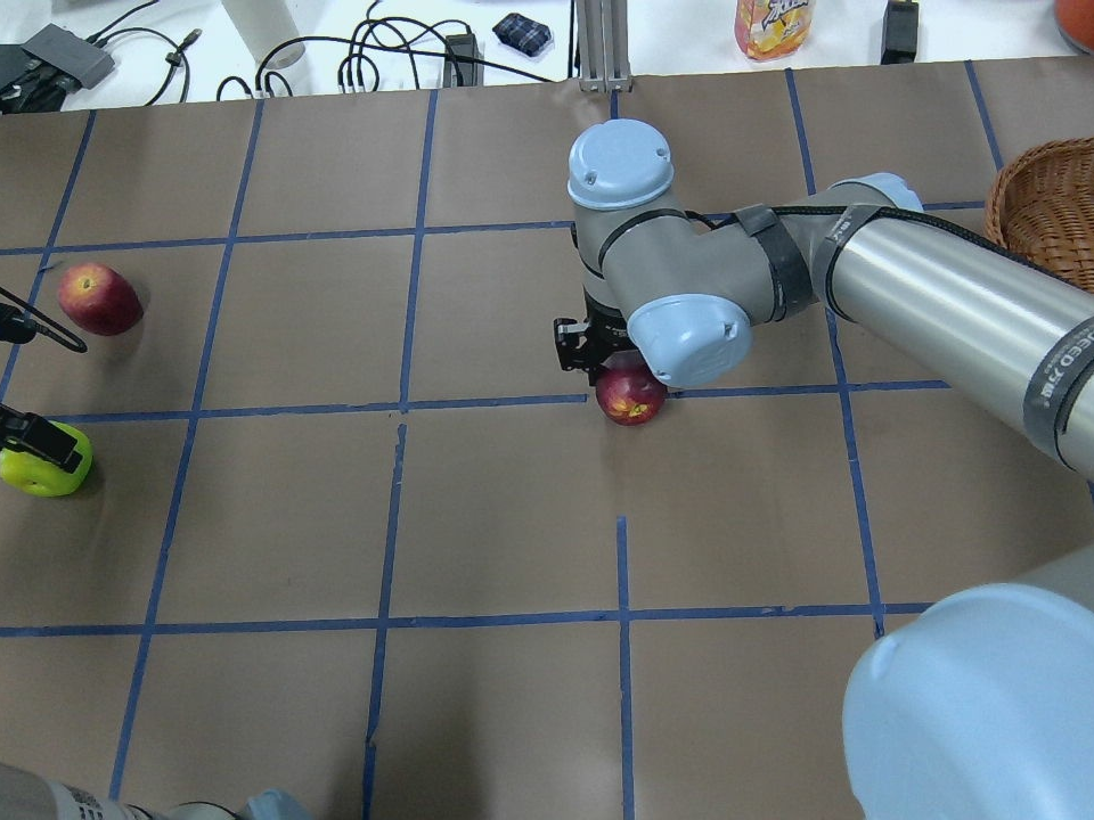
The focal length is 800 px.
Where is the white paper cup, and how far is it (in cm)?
(264, 25), 116.7 cm
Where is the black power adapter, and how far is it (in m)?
(899, 43), 1.154 m
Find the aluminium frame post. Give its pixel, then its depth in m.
(604, 62), 1.026 m
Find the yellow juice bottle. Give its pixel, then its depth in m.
(765, 30), 1.146 m
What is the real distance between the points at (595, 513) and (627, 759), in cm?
23.7
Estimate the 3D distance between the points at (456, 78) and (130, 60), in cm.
55.3
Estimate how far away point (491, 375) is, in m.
0.905
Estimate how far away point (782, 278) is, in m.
0.546
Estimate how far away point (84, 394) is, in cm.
92.1
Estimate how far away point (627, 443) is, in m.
0.863
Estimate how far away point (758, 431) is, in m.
0.862
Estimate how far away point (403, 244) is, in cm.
98.6
